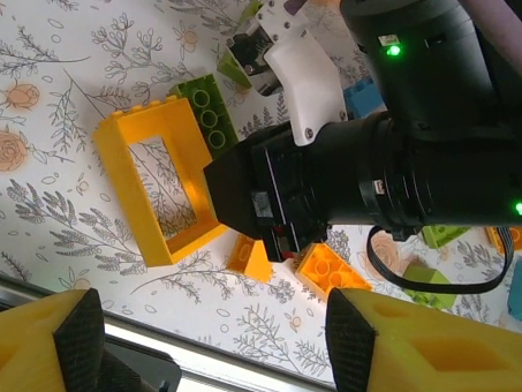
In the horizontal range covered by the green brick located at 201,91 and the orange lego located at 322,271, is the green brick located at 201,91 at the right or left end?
Left.
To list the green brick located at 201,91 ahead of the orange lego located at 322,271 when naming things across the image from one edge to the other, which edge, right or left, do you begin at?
Left.
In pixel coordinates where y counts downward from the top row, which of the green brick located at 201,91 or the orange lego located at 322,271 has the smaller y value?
The green brick.
